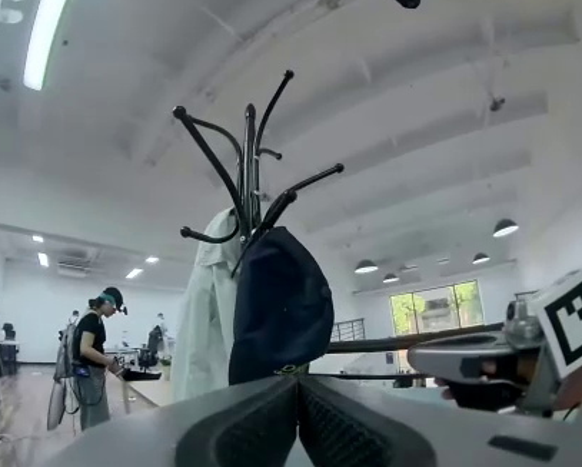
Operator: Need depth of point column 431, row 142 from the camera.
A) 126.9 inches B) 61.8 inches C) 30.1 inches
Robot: A) 126.9 inches
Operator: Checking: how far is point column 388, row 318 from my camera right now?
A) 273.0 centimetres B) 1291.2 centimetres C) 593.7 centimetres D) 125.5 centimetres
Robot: C) 593.7 centimetres
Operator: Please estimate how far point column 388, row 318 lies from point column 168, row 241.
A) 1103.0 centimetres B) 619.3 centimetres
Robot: B) 619.3 centimetres
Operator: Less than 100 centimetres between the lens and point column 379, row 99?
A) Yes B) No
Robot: B) No
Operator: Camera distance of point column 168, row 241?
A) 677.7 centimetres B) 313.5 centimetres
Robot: B) 313.5 centimetres
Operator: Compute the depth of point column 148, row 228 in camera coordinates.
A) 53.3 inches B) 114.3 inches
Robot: B) 114.3 inches
